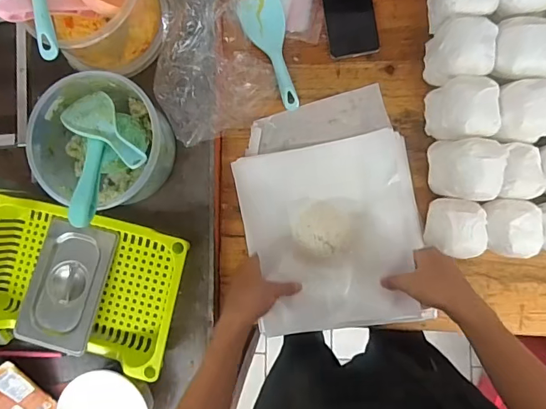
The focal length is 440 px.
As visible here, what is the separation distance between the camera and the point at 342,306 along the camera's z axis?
2.216ft

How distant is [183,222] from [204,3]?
30.6cm

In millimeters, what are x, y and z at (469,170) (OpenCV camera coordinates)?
(248, -45, 591)

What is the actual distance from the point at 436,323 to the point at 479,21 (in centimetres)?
41.3

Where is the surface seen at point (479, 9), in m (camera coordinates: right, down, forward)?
(0.267, -0.256, 0.596)

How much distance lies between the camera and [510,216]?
0.638 meters

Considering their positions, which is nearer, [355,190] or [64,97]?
[64,97]

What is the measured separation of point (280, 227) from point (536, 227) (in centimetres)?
34.8

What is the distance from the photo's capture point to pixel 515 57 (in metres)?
0.604

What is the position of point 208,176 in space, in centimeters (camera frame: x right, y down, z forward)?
(-9.5, -4.2, 63.8)

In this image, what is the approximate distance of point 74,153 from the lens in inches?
24.27

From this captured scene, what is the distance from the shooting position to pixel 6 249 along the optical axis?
24.50 inches

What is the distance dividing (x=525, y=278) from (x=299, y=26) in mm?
495

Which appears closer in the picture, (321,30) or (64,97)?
(64,97)

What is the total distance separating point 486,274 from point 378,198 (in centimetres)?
18.7

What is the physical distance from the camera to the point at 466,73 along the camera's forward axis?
2.018 ft

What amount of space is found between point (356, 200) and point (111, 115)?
1.193 feet

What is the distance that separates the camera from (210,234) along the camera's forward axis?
638 mm

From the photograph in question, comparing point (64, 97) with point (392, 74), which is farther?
point (392, 74)

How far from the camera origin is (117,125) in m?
0.565

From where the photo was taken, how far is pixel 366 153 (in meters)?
0.671
